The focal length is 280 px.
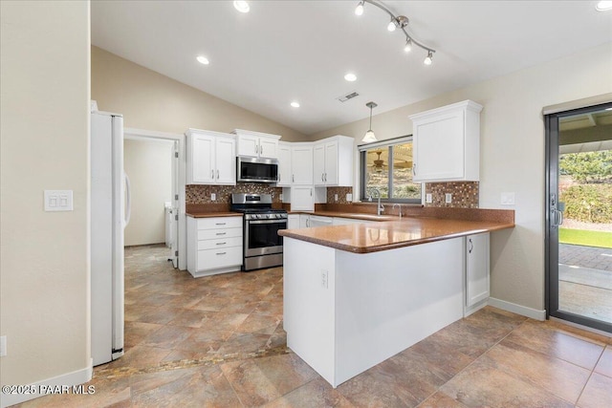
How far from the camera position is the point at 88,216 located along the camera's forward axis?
1.77m

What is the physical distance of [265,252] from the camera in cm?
445

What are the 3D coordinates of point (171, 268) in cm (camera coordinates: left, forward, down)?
(221, 455, 106)

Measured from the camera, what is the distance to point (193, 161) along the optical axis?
4145 mm

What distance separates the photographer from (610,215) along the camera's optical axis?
2373 mm

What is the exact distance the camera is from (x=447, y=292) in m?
2.47

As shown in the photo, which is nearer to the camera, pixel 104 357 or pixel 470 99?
pixel 104 357

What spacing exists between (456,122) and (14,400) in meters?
4.04

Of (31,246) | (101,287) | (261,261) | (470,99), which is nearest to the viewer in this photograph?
(31,246)

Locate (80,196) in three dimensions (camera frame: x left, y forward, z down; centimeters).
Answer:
(141, 173, -5)

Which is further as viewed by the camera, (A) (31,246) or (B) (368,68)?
(B) (368,68)

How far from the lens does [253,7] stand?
261 cm

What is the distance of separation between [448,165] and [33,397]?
3.77 m

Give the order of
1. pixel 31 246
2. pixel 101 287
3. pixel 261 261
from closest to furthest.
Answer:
pixel 31 246
pixel 101 287
pixel 261 261

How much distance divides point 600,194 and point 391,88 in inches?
90.6

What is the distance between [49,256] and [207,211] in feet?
9.70

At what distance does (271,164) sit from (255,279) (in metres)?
1.96

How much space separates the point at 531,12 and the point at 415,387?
2.81 meters

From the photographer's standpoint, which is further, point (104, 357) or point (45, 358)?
point (104, 357)

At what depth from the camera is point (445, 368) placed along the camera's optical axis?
190 centimetres

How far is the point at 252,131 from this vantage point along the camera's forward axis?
16.2 feet

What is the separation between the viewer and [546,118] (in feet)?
8.55

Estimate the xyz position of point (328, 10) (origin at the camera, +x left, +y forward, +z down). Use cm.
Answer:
(-20, 246, -172)
